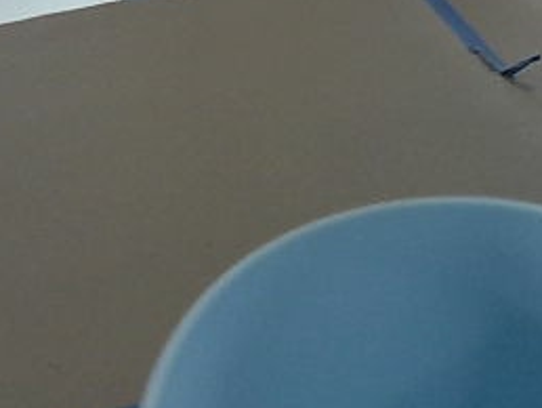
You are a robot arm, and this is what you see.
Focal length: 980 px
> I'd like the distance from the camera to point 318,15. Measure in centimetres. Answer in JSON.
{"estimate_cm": 56.0}
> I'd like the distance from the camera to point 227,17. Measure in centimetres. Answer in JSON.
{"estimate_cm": 58.3}
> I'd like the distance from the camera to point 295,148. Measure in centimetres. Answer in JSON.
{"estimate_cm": 42.5}
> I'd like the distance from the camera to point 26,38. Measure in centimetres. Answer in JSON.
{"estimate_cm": 61.1}
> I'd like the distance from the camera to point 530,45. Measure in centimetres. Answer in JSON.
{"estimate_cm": 47.4}
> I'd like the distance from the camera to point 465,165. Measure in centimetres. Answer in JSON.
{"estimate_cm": 38.6}
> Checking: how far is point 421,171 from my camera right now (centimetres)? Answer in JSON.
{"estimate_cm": 38.8}
